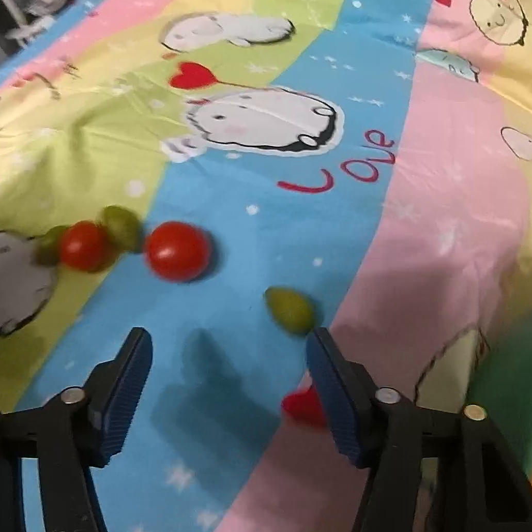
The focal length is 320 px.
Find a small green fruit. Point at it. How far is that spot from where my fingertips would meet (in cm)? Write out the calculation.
Where the fingertips would meet: pixel (230, 338), depth ~ 12.9 cm
Small green fruit: pixel (290, 308), depth ~ 14.4 cm
Ahead = object depth - fingertip depth = 14.4 - 12.9 = 1.5 cm
Right of the fingertips ~ 2.8 cm
Down from the fingertips ~ -1.0 cm
Distance = sqrt(ahead**2 + right**2 + down**2) = sqrt(1.5**2 + 2.8**2 + (-1.0)**2) = 3.3 cm
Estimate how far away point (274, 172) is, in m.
0.17
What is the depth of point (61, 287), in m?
0.17
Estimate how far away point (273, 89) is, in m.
0.24
